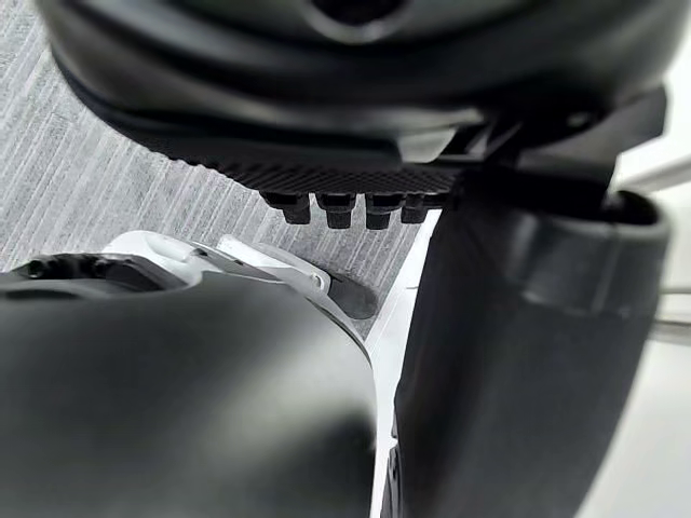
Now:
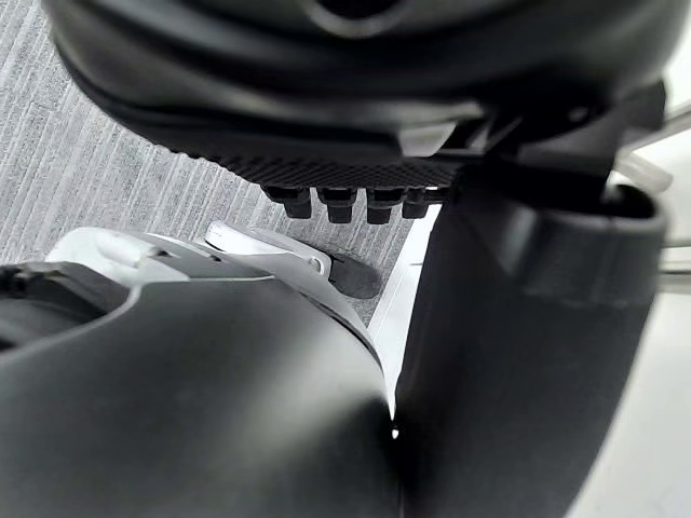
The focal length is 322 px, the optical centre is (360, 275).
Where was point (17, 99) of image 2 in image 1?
[39, 110]
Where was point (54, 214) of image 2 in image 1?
[65, 220]
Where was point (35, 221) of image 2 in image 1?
[45, 226]
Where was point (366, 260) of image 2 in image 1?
[364, 281]
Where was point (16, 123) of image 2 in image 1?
[36, 132]
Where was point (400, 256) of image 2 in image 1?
[397, 278]
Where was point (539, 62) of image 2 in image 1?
on the gripper
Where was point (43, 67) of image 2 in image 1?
hidden
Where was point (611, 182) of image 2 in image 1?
on the gripper
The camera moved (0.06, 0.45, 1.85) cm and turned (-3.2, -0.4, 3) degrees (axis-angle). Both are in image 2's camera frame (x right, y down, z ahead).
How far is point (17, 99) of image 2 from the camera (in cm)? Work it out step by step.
In image 1: (39, 110)
Lens distortion: too large to triangulate
Estimated depth: about 55.4 cm
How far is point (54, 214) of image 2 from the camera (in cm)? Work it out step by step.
In image 1: (65, 220)
Lens distortion: small
Corrected for the turn = (65, 220) rotated by (3.2, 0.4, -3) degrees = (63, 217)
Disparity in x = 63 - 54 = 9 px, too small to triangulate
Estimated depth: about 56.9 cm
